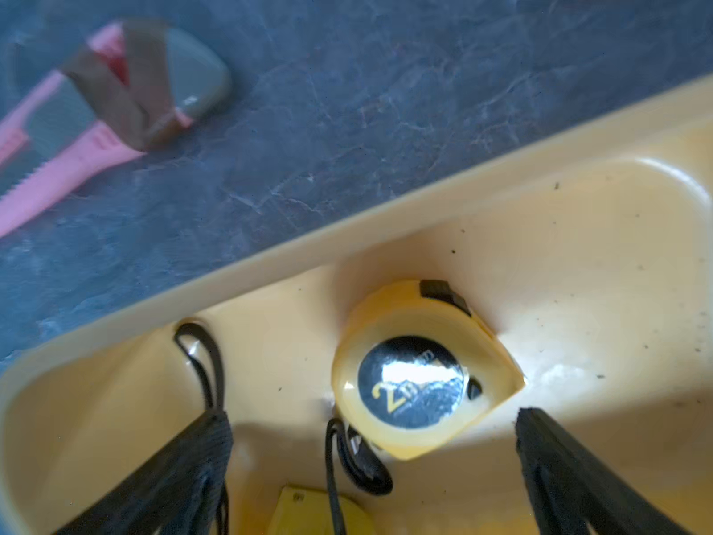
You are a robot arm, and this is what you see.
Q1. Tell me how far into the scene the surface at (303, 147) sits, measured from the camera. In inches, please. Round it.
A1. 4 inches

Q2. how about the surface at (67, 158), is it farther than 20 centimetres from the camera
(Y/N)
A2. N

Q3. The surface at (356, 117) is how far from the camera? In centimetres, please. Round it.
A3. 11 centimetres

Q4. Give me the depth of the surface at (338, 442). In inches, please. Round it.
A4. 6 inches

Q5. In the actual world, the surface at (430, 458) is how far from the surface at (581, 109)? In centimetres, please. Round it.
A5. 15 centimetres

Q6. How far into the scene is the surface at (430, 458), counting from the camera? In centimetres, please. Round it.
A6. 15 centimetres

